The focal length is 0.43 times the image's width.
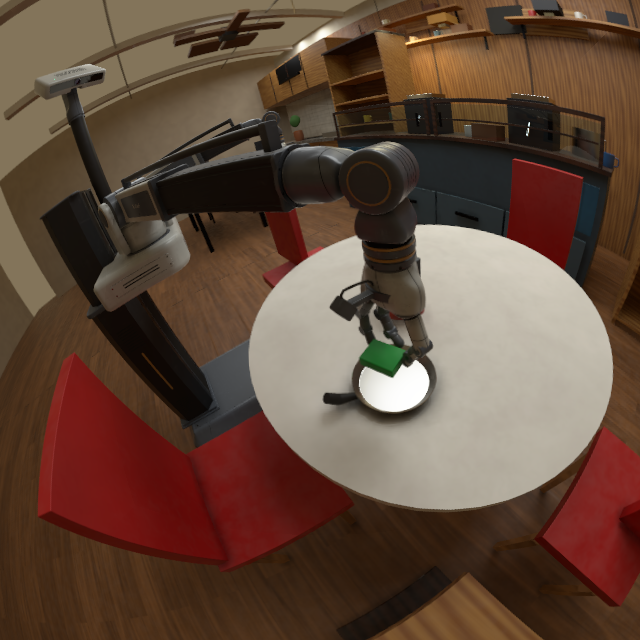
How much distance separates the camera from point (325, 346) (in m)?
0.652

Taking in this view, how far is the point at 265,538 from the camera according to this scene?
0.519 m

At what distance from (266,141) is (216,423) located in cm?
112.9

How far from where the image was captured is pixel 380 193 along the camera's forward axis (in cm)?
21.5

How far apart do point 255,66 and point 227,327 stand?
6844 mm

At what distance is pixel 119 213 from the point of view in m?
0.525

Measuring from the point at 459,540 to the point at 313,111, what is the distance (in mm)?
6757

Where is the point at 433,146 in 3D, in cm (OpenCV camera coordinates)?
(98.9, -151.2, 191.3)

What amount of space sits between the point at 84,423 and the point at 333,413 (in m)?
0.482

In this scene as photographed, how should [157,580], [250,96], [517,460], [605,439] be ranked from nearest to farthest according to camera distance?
1. [517,460]
2. [605,439]
3. [157,580]
4. [250,96]

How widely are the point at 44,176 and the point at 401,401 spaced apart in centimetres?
764.6

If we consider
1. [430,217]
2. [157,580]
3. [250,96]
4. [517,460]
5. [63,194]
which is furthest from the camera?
[250,96]

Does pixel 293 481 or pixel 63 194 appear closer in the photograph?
pixel 293 481

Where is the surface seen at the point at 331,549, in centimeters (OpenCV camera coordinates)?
(4.5, 89.4, 80.4)

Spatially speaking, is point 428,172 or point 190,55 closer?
point 428,172

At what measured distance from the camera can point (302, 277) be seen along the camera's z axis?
91.6 centimetres

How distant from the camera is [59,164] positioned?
335.5 centimetres

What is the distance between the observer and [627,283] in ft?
3.202

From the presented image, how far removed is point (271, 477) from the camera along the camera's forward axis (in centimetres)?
65.1

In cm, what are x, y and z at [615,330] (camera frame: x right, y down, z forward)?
(205.8, 7.3, 110.3)

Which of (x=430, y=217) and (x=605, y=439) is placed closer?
(x=605, y=439)

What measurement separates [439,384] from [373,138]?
279.5 centimetres

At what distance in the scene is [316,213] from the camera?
141.14 inches
